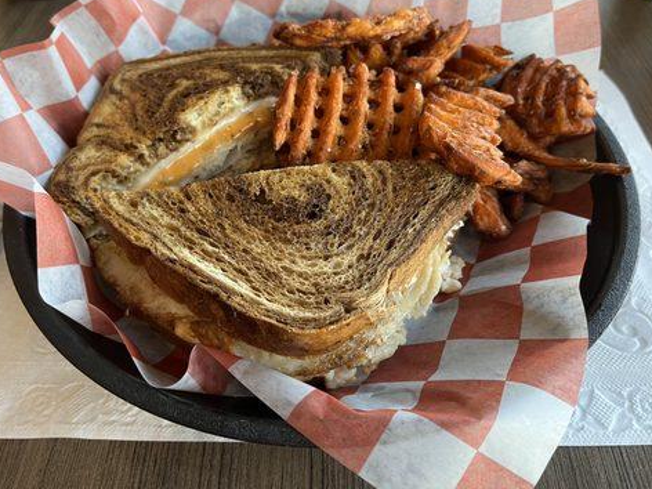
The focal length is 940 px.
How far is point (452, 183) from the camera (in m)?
0.371
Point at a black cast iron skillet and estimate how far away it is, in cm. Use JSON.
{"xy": [252, 410], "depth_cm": 31.9}
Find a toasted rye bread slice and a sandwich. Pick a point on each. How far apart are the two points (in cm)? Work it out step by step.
Toasted rye bread slice: pixel (290, 245), depth ≈ 36.1 cm
Sandwich: pixel (253, 217), depth ≈ 36.8 cm
Offset across the image ≈ 1.8 cm
Depth offset = 36.8 - 36.1 = 0.7 cm
Distance = sqrt(offset across the image^2 + depth offset^2) = sqrt(1.8^2 + 0.7^2) = 1.9 cm
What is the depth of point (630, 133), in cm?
47.3
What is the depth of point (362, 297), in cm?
33.7
